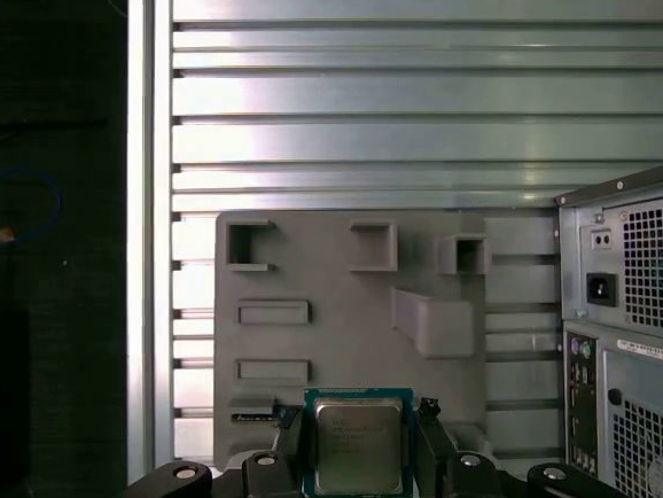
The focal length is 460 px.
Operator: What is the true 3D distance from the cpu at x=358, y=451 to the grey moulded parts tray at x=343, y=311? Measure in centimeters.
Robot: 21.6 cm.
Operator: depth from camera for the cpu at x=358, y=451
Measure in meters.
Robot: 0.151 m.
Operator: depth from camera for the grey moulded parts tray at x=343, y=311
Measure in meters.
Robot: 0.366 m.
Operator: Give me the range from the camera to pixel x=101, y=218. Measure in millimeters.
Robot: 1218 mm.
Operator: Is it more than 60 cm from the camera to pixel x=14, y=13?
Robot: Yes.
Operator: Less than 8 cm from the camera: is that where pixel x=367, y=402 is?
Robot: No.
